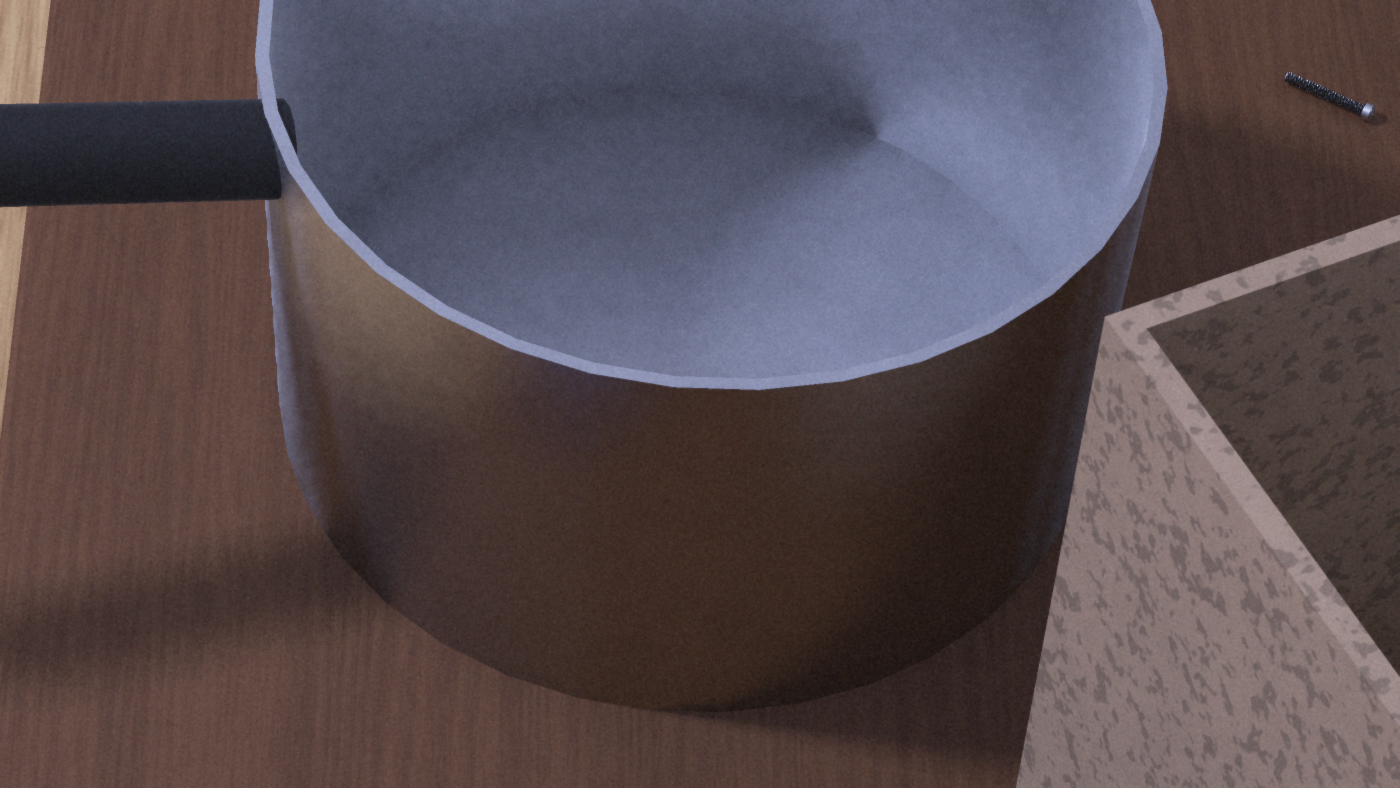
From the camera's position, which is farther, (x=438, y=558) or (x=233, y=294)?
(x=233, y=294)

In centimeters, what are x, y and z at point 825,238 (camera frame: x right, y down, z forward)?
(3.1, -3.8, 107.2)

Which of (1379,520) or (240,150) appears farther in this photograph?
(240,150)

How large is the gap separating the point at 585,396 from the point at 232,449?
0.152 metres

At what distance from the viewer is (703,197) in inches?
42.47

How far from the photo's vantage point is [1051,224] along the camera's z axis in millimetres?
1054

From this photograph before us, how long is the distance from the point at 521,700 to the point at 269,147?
14.0cm

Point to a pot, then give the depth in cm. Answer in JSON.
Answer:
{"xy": [673, 261], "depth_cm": 106.4}

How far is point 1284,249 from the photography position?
1084mm

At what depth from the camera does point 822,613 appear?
3.147ft

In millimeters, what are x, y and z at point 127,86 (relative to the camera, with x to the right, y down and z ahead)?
(-144, -77, 1098)

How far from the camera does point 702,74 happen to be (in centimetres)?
109.7

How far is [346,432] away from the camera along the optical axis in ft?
3.164

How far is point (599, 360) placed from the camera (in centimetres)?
104.2

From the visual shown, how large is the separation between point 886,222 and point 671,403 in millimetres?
193

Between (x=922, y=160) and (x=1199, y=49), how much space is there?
88mm

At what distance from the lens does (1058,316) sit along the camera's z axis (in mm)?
925

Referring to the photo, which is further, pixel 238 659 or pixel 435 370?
pixel 238 659
